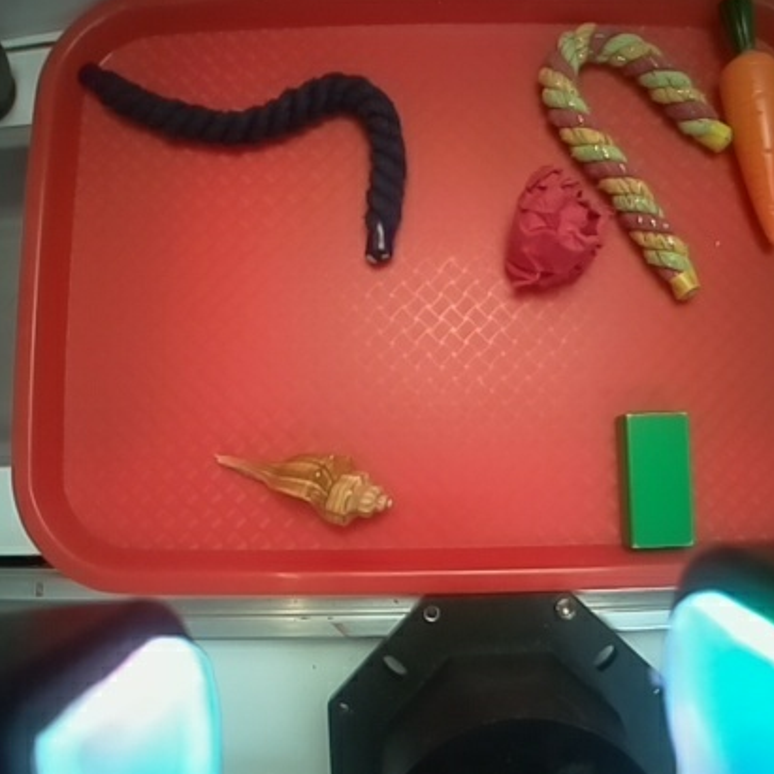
Which half of a non-mirrored copy of this photo contains the green block seen at (656, 443), right or left?
Answer: right
Suppose the seashell was accidentally set down in the carrot's spot. To return it, should it go right or left in this view?
Answer: left
Starting above the seashell, does the gripper need to move left in the image to reach the carrot?
Answer: no
Laying a cloth over one half of the frame, right or left, which half leaves the green block seen at (656, 443) uncovered?
Answer: left
